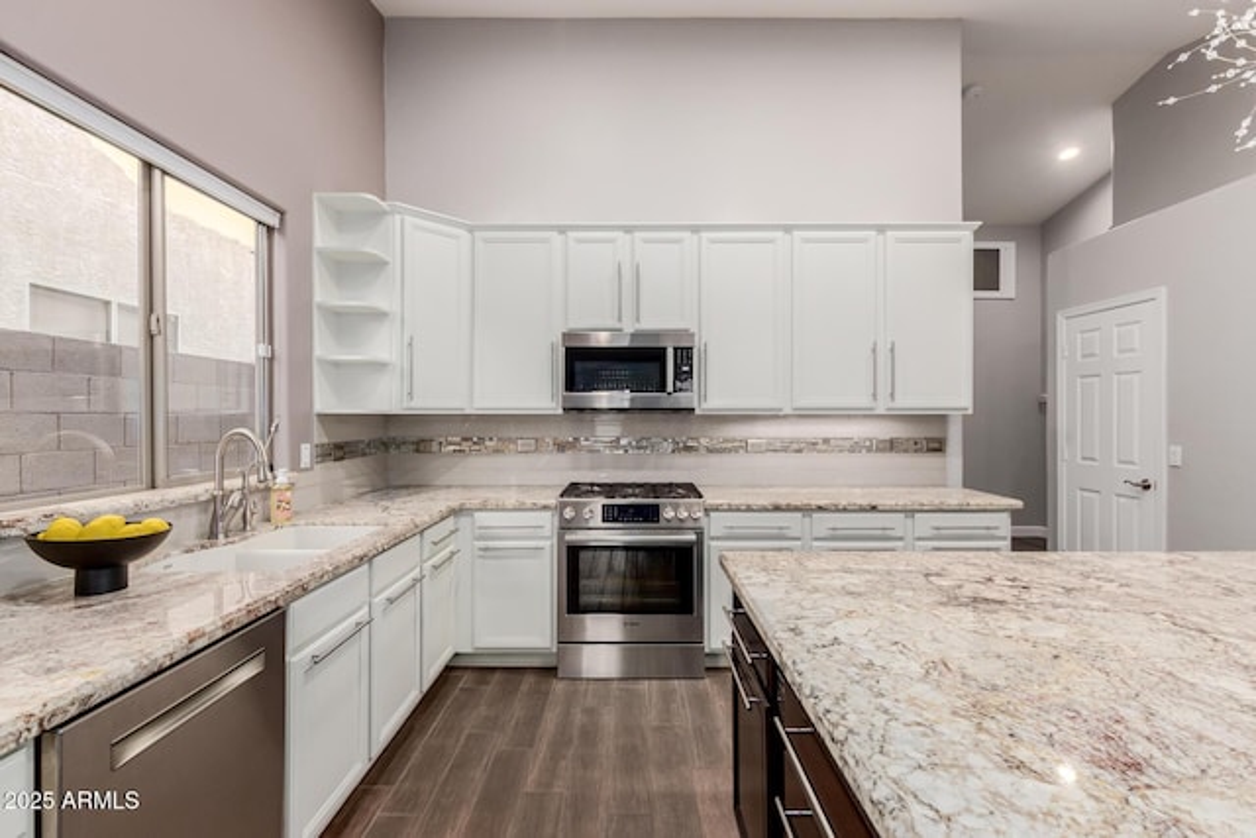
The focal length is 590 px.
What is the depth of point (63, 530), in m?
1.41
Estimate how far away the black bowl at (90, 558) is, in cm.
142.5
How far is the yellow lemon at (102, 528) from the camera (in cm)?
144.3
